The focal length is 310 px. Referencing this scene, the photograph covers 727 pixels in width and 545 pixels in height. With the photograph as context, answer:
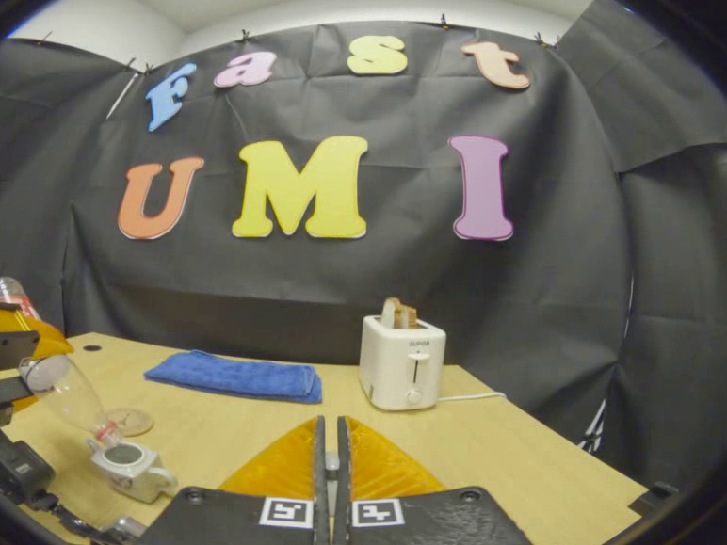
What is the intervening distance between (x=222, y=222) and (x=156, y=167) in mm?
354

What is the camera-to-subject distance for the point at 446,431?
0.419 metres

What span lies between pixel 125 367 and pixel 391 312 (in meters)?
0.639

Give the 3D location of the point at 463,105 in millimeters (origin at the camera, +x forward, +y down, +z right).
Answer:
(691, -508, 279)

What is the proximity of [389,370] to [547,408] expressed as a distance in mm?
499

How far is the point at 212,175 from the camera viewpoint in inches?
31.37

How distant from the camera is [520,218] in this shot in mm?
657

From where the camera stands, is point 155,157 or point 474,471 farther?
point 155,157

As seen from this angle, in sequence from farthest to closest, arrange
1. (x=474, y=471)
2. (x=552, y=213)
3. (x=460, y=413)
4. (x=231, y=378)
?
(x=552, y=213), (x=231, y=378), (x=460, y=413), (x=474, y=471)

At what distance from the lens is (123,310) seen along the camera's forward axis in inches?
30.37

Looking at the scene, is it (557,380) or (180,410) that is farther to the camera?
(557,380)

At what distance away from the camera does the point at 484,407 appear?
51.3 cm

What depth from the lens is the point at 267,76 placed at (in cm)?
79.7

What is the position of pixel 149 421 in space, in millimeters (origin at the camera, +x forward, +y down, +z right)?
(340, 254, -327)

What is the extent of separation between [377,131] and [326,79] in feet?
0.946

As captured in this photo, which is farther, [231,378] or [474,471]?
[231,378]

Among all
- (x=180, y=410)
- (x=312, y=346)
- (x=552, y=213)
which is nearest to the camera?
(x=180, y=410)

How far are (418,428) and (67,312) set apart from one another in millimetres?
1189

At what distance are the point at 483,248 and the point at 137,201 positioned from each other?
1009 millimetres

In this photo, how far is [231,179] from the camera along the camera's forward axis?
31.21 inches

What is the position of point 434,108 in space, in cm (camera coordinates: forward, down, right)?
(71.3, -50.0, 20.2)

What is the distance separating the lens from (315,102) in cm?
77.3

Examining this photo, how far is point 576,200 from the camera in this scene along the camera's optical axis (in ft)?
2.039
